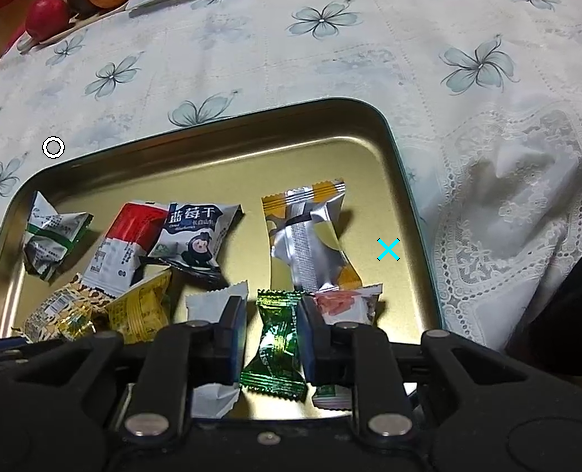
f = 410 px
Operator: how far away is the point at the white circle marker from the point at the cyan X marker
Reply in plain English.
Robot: About 0.356 meters.
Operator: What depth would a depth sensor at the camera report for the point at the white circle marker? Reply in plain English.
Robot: I'd estimate 0.384 meters.
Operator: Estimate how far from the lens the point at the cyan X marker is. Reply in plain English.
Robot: I'd say 0.241 meters.
